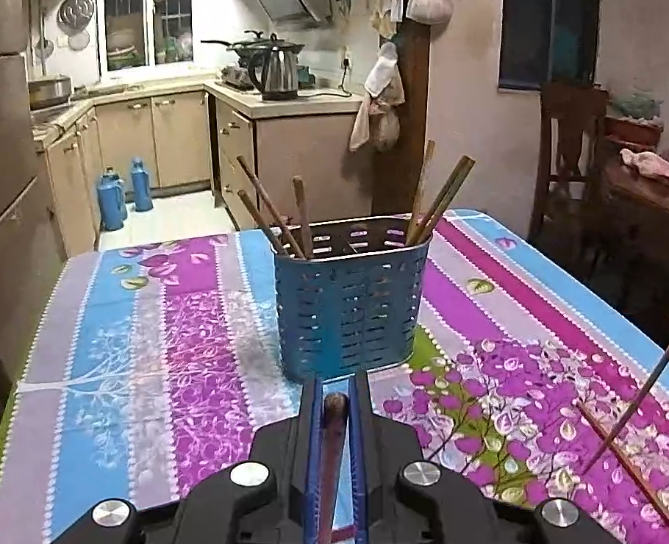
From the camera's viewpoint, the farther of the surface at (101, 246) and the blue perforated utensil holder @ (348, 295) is the surface at (101, 246).
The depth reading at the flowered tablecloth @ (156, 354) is 0.48 metres.
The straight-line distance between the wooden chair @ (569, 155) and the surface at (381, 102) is 1.00 metres.
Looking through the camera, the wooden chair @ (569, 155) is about 1.90 metres away.
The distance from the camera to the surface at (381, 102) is 1.60 metres.
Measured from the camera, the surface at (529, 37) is 1.69 metres away.
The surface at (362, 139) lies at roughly 1.69 metres from the camera.
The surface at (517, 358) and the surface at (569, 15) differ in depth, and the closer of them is the surface at (517, 358).
